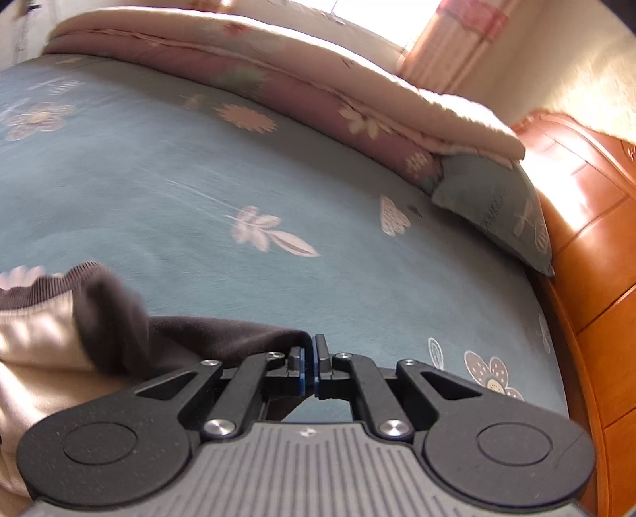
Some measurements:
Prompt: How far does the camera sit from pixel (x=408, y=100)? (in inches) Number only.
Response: 25.9

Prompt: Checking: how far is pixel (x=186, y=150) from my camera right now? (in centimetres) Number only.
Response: 43.6

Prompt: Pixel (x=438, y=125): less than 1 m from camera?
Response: Yes.

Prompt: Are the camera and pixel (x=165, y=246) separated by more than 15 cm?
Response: Yes.

